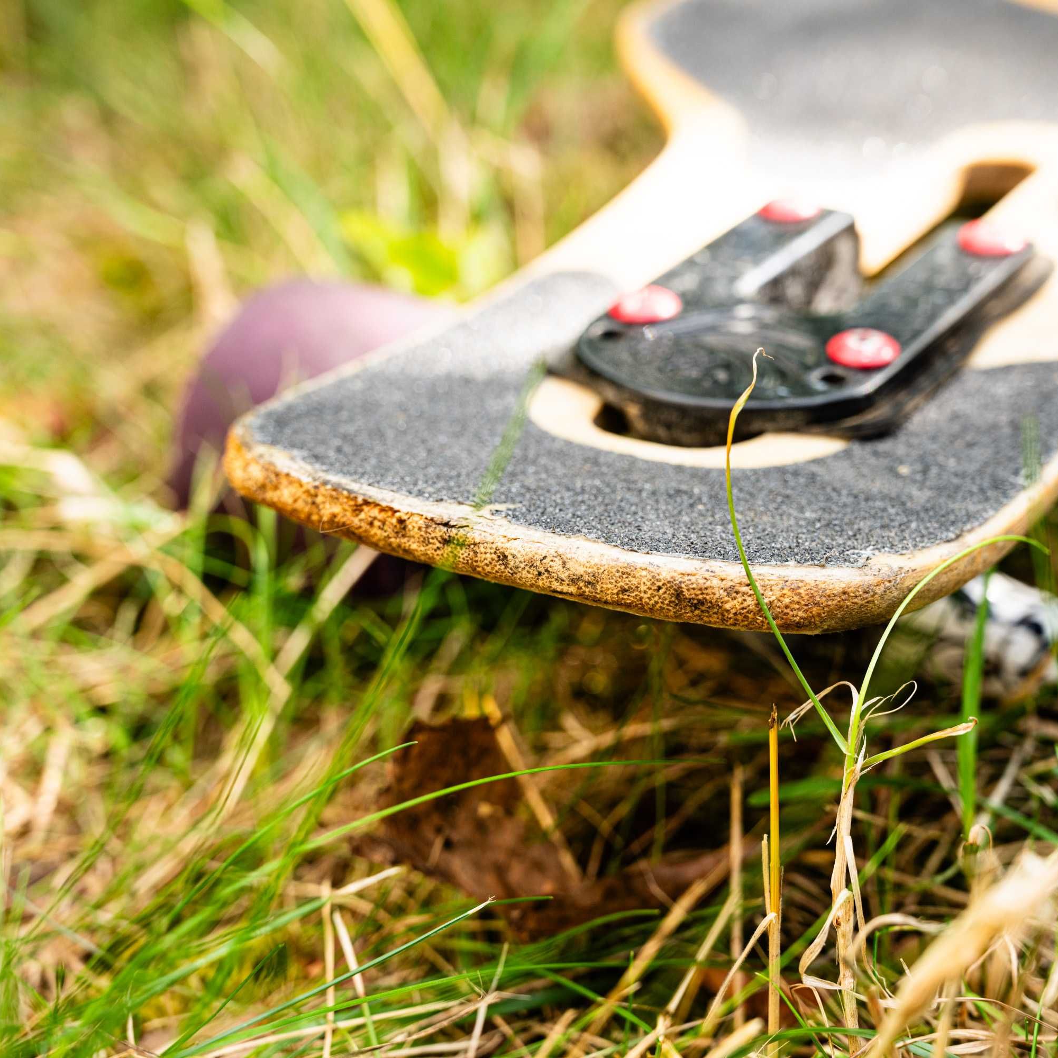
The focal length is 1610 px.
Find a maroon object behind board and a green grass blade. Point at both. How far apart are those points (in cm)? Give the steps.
Maroon object behind board: pixel (285, 356), depth ≈ 35.8 cm
Green grass blade: pixel (971, 711), depth ≈ 26.4 cm
Offset in the image plane ≈ 14.9 cm
Depth offset = 35.8 - 26.4 = 9.4 cm
Distance = √(offset in the image plane² + depth offset²) = √(14.9² + 9.4²) = 17.6 cm
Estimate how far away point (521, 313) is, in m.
0.325
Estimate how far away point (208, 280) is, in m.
0.467
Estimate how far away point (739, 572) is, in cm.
24.7
